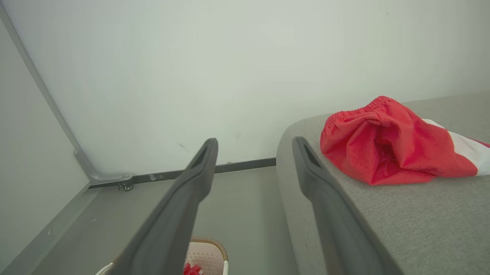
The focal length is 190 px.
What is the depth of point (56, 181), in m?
0.79
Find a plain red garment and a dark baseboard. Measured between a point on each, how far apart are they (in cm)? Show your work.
Plain red garment: at (385, 147), depth ≈ 28.6 cm
Dark baseboard: at (266, 162), depth ≈ 97.9 cm
Difference across the image ≈ 12.3 cm
Depth difference = 97.9 - 28.6 = 69.3 cm
Straight-line distance = √(difference across the image² + depth difference²) = √(12.3² + 69.3²) = 70.4 cm
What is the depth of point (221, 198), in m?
0.85
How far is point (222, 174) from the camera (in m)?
1.00
